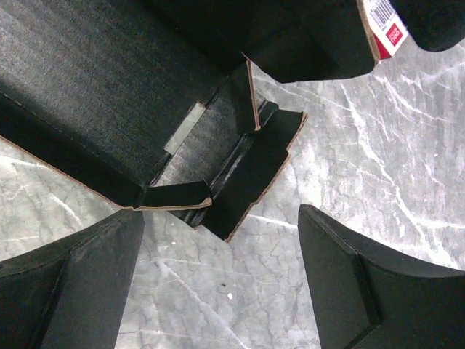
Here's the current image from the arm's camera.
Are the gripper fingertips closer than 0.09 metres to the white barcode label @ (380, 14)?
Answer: no
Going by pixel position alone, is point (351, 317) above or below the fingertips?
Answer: below
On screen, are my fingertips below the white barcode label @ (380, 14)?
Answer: yes
